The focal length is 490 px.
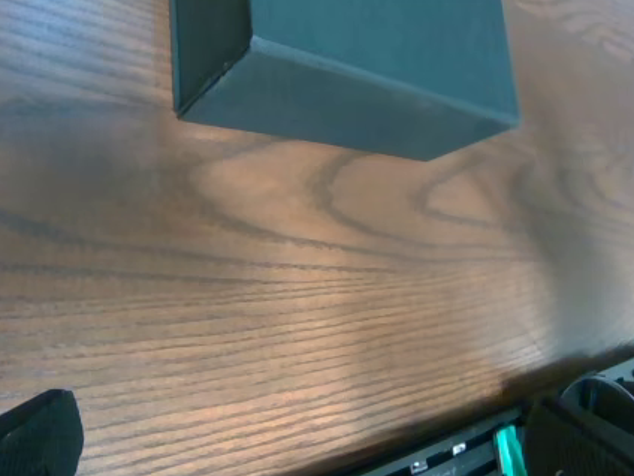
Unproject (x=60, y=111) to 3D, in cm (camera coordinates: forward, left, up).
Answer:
(21.9, 11.8, 5.8)

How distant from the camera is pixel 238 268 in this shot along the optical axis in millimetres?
263

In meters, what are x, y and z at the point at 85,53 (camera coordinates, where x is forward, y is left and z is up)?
(0.231, 0.112, 0.090)

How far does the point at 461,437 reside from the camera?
32.4cm

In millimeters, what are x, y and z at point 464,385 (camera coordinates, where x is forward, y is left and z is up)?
(365, -110, -110)

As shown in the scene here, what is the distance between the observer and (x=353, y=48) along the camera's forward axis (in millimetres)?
227

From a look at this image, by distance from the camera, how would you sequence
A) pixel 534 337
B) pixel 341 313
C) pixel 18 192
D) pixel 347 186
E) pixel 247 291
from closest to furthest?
pixel 18 192
pixel 247 291
pixel 341 313
pixel 347 186
pixel 534 337

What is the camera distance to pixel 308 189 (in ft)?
1.00

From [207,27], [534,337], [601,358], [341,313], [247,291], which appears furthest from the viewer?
[601,358]

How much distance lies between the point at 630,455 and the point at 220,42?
8.09 inches

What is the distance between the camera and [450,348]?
1.191 feet

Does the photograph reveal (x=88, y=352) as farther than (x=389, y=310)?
No

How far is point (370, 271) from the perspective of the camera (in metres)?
0.33

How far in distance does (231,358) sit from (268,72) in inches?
5.63

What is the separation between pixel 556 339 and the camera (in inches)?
18.18

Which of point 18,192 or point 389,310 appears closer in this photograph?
point 18,192

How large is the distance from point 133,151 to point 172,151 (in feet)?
0.07

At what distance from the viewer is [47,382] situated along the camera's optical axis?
198 millimetres

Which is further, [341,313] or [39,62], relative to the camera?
[341,313]

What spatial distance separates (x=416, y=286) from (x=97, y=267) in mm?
218

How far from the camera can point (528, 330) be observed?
43.3 centimetres

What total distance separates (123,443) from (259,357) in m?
0.08

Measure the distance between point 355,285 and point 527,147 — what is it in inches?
10.94
